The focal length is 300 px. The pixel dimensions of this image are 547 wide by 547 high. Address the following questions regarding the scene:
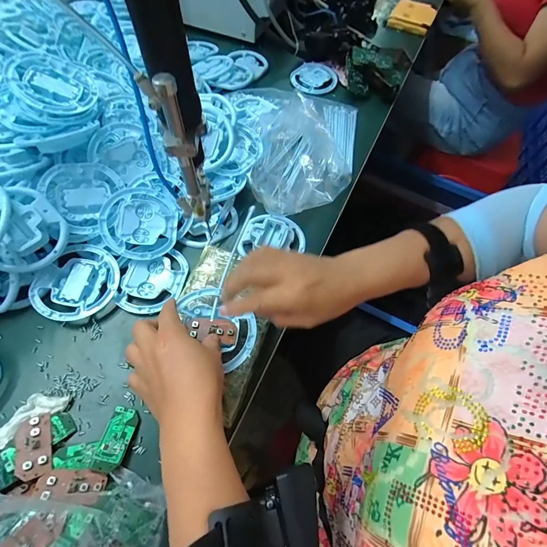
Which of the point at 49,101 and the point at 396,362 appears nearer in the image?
the point at 396,362

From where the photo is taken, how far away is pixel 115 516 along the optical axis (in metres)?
0.284

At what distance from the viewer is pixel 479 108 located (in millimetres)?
921

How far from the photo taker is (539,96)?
821 millimetres

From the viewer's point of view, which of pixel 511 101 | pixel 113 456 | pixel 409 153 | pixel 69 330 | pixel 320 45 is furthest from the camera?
pixel 409 153

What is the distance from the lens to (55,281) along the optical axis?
40.1cm

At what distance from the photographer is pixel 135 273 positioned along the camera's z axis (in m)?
0.421

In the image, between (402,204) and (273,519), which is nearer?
(273,519)

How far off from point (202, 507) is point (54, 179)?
0.433m

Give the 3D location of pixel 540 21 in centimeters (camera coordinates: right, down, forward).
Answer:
(59.0, -55.5, 67.0)

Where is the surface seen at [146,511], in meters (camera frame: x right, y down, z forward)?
(-0.123, 0.229, 0.293)

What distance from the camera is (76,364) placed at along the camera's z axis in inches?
14.41

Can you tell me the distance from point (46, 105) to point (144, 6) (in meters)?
0.315

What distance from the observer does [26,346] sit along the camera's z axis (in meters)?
0.376

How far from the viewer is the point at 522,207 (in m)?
0.317

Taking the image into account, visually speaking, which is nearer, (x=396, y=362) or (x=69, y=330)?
(x=396, y=362)

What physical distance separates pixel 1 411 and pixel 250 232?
1.188 feet

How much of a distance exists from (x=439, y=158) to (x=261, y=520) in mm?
1214

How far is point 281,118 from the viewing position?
57.0 cm

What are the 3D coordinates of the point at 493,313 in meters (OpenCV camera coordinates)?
(0.142, 0.026, 0.196)

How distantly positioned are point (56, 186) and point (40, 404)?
0.275 meters

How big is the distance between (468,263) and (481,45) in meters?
0.924

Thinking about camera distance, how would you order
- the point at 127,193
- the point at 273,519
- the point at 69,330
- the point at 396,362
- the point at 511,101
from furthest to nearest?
the point at 511,101, the point at 127,193, the point at 69,330, the point at 396,362, the point at 273,519
